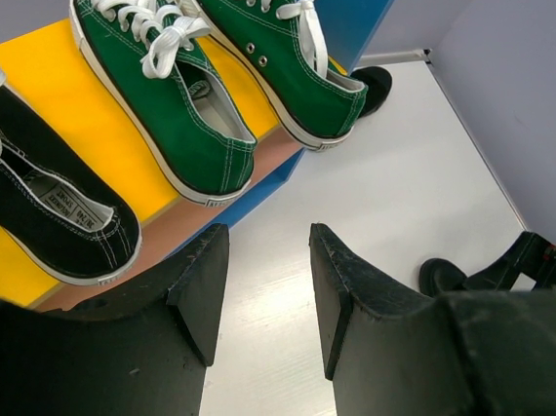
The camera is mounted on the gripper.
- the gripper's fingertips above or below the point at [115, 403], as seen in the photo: above
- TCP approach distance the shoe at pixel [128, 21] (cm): 20
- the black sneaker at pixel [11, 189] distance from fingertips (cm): 16
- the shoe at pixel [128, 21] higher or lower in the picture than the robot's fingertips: higher
